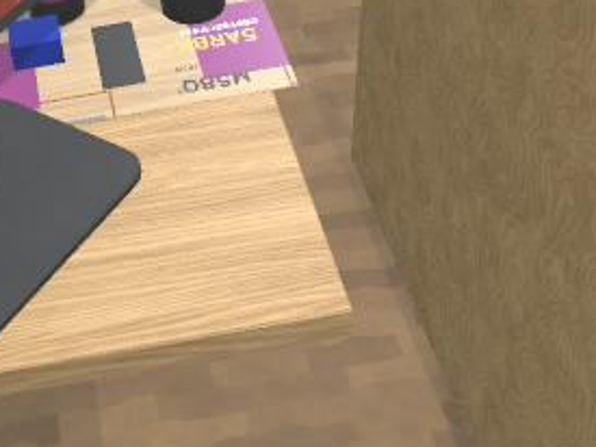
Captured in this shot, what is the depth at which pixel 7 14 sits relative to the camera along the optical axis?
0.68 meters

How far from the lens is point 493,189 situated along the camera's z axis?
132.6 cm

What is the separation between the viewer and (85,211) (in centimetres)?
74.3

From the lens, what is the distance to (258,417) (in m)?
1.63

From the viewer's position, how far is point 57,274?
2.349 ft

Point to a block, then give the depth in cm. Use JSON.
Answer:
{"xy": [35, 42], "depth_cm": 85.4}

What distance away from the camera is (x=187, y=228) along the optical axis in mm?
748

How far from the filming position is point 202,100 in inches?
33.19
